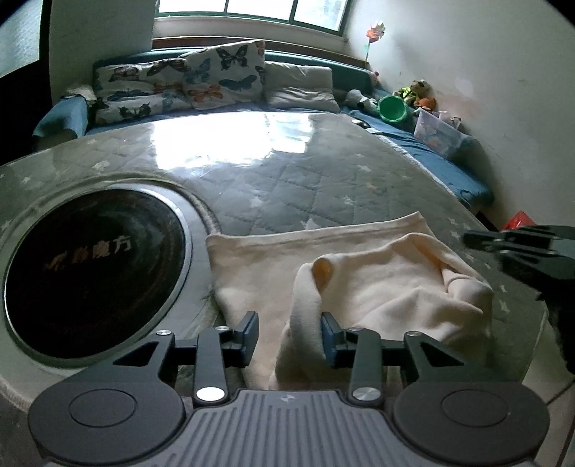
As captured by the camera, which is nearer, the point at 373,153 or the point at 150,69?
the point at 373,153

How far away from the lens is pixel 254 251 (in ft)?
0.775

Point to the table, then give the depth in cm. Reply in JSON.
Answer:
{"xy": [287, 179], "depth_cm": 36.4}

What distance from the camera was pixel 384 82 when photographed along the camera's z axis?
209.4cm

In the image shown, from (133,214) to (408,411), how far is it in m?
0.307

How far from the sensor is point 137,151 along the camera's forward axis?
0.356m

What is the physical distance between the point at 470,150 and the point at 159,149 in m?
2.115

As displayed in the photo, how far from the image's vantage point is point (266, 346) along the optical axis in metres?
0.177

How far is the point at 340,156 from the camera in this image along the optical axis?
46.0cm

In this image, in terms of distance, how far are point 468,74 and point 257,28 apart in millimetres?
1904

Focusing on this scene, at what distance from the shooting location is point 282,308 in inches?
7.99

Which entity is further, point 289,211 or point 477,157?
point 477,157

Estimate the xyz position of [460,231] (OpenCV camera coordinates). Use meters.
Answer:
(0.285, -0.035, 0.381)

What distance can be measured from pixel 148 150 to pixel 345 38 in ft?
10.073

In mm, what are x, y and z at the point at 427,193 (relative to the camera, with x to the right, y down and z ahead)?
(258, -111, 445)

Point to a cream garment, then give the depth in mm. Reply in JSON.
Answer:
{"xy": [359, 283], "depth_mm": 207}

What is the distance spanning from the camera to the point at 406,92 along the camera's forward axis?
1830mm

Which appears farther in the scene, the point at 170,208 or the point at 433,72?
the point at 433,72

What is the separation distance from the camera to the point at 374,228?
0.294 meters
